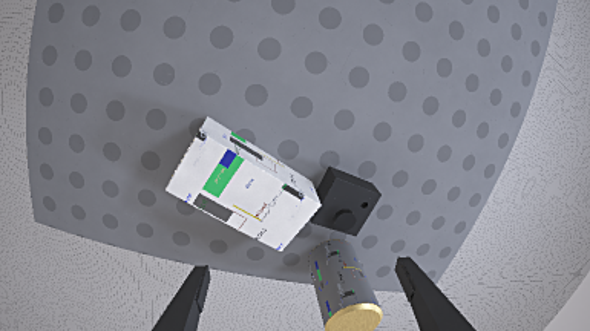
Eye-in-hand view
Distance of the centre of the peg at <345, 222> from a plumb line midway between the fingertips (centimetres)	10.4 centimetres
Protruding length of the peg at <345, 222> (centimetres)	0.8 centimetres
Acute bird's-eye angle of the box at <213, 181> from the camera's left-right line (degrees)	37 degrees
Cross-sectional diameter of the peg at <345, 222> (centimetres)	2.5 centimetres
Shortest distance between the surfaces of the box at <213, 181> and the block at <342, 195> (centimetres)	1.1 centimetres
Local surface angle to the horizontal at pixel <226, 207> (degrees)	0 degrees
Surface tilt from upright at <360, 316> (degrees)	89 degrees
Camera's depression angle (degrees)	66 degrees
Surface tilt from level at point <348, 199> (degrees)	0 degrees
